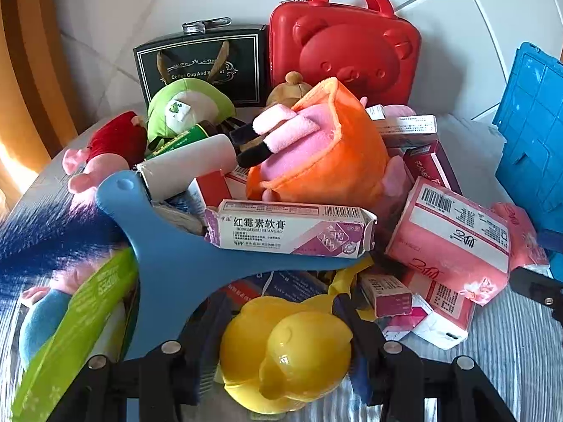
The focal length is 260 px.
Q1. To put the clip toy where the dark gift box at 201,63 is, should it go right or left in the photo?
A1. left

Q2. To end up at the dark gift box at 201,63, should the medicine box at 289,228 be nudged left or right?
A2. left

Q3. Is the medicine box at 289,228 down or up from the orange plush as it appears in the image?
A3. down

